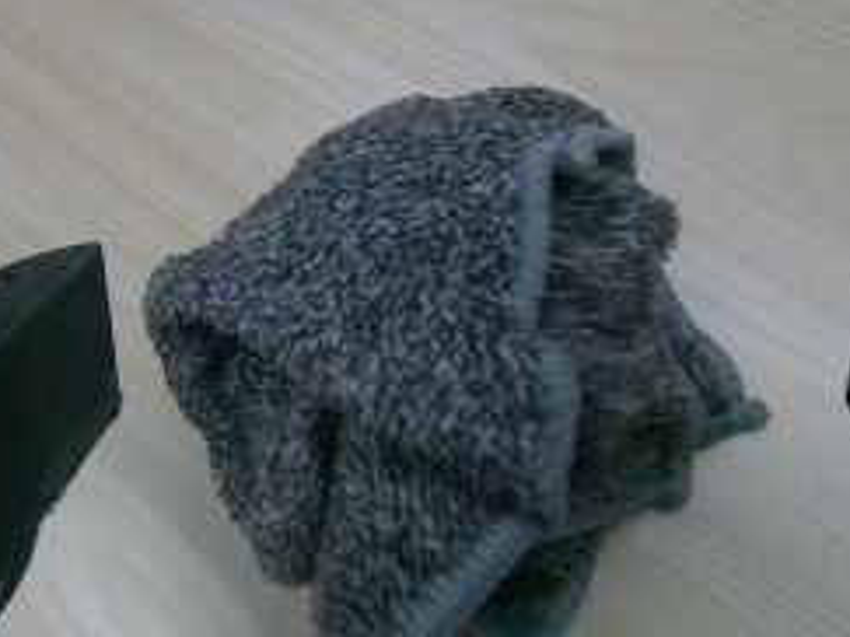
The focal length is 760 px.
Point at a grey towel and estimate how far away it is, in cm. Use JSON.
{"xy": [456, 383], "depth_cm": 10.3}
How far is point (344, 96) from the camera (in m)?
0.23
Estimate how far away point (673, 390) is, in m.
0.15
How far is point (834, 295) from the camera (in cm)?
18.1
